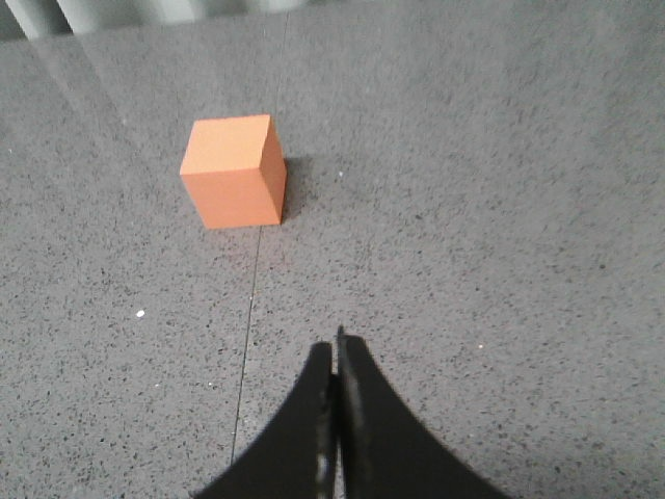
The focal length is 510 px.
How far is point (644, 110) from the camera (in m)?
0.434
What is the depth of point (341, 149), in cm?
45.2
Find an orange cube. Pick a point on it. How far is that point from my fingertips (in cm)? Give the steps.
Where the fingertips would meet: pixel (342, 377), depth ≈ 11.7 cm
Orange cube: pixel (234, 168), depth ≈ 36.0 cm
Forward = object depth - fingertip depth = 36.0 - 11.7 = 24.3 cm
Right of the fingertips ≈ -7.0 cm
Down from the fingertips ≈ -8.0 cm
Straight-line distance = sqrt(forward^2 + right^2 + down^2) = sqrt(24.3^2 + (-7.0)^2 + (-8.0)^2) = 26.5 cm
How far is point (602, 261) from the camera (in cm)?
34.6
